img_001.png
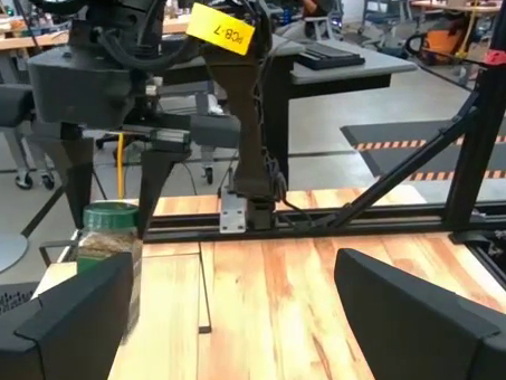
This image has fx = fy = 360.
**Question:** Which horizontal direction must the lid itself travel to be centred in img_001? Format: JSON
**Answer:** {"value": "right"}

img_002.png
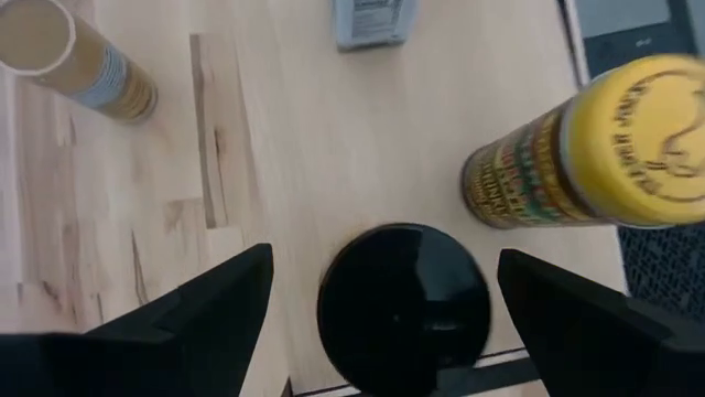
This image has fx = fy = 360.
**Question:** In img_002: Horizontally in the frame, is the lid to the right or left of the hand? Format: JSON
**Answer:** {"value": "right"}

